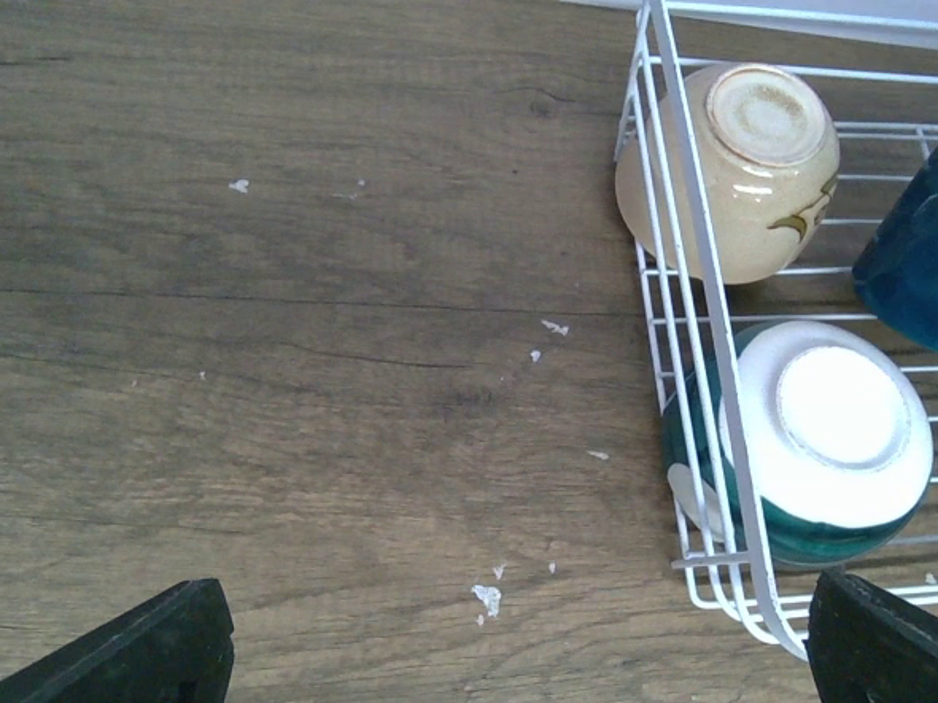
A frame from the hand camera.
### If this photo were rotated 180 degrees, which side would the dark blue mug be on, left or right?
Left.

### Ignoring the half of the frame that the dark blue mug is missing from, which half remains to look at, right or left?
Right.

